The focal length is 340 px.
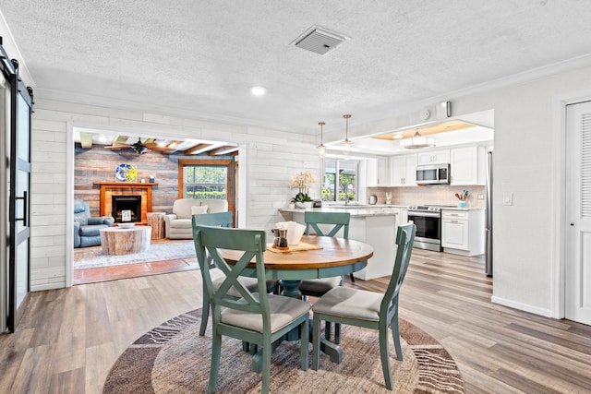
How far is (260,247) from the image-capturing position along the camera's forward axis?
1.70 metres

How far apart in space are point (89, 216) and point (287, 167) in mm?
4962

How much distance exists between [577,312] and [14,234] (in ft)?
15.8

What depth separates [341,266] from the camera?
205 centimetres

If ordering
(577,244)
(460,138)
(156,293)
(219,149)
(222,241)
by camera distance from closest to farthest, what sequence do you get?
(222,241)
(577,244)
(156,293)
(460,138)
(219,149)

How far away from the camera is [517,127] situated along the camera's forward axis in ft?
10.9

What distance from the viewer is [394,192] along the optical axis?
8.33 m

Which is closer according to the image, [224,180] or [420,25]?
[420,25]

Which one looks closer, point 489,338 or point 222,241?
point 222,241

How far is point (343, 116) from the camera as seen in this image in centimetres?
498

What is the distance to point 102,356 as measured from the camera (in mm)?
2307

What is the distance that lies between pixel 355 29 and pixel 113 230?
18.3ft

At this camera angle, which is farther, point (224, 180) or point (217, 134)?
point (224, 180)

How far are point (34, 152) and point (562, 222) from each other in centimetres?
548

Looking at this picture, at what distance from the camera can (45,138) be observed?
3898mm

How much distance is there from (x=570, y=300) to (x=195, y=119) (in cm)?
484

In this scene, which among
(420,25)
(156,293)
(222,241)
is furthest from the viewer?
(156,293)

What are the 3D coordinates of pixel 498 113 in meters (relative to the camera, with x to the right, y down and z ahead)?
(2.09, -0.86, 3.48)

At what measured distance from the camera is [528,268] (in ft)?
10.6

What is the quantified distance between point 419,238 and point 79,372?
612cm

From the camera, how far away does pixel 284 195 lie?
5.77 metres

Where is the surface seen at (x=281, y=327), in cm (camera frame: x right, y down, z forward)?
(-8, 71, 184)

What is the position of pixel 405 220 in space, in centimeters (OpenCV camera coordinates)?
(233, 51, 712)
